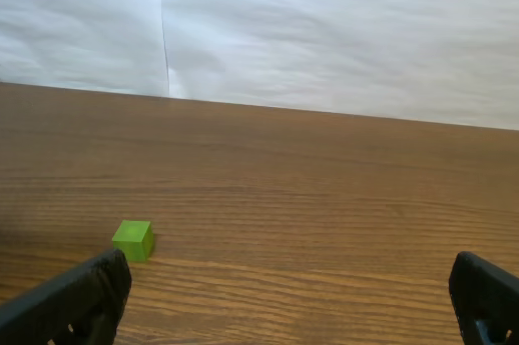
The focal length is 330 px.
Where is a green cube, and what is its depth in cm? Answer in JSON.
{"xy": [132, 240], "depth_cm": 29.7}
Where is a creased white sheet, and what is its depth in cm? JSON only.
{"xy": [63, 36], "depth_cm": 57.5}
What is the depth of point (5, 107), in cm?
53.9
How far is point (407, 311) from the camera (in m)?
0.284
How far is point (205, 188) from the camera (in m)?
0.409
